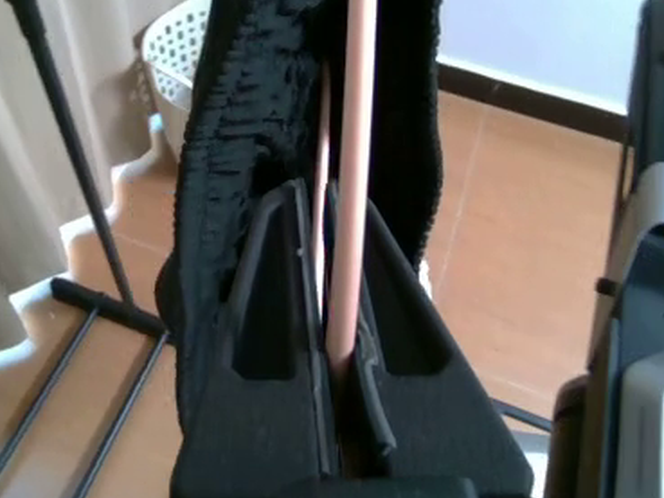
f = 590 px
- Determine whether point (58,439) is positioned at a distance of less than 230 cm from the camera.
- yes
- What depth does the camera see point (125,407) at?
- 114.3 cm
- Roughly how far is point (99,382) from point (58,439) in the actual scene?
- 13.3 cm
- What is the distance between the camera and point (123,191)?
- 144.7 cm
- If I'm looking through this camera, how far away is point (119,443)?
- 111.0 cm
